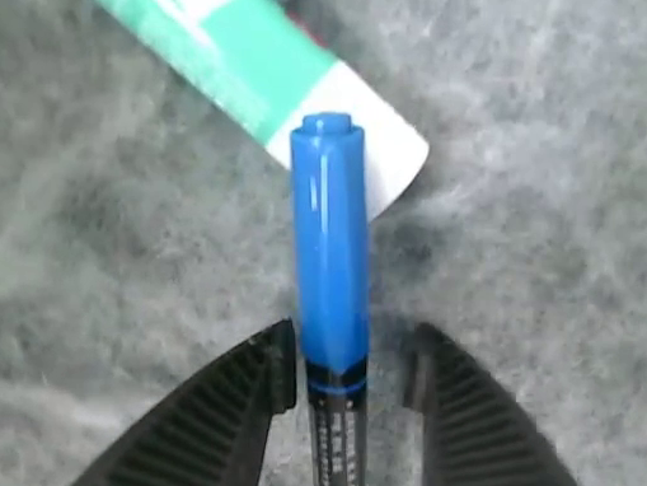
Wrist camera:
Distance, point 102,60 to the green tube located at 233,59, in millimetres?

Roughly 32 millimetres.

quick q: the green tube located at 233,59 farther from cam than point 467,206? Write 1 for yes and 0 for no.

0

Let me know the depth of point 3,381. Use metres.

Roughly 0.128 metres.

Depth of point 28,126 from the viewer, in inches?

Roughly 4.5 inches.

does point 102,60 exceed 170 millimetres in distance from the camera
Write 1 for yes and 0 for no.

0

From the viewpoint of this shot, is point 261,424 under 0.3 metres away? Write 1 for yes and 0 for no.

1

